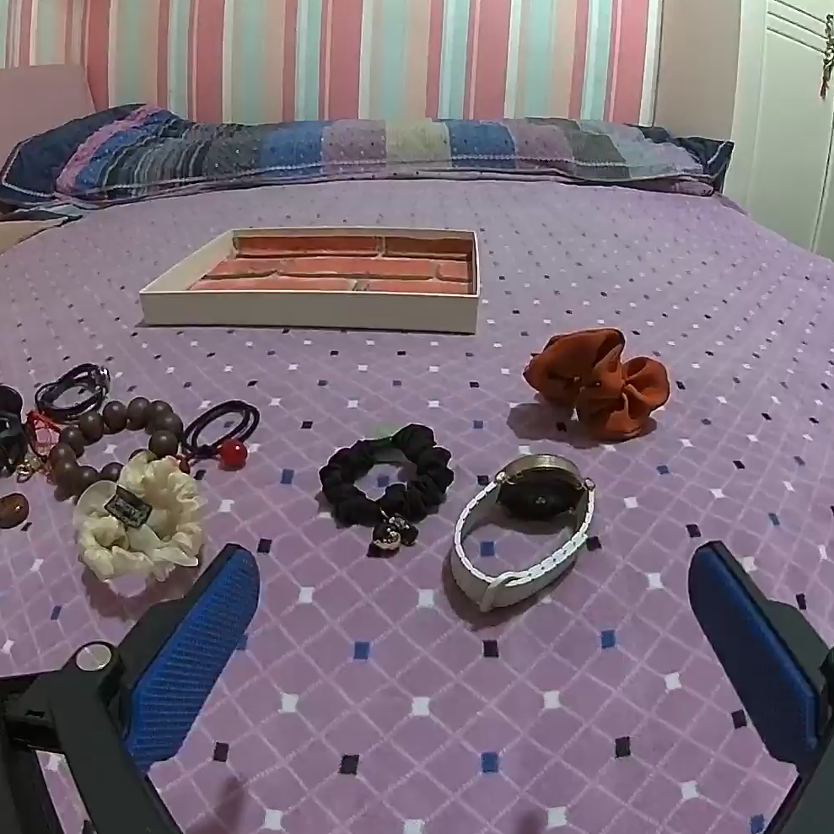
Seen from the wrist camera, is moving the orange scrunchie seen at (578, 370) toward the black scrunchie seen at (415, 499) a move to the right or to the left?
Left.

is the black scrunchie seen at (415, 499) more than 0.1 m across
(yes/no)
No.

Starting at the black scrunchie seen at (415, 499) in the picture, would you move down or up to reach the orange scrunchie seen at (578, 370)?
Up.

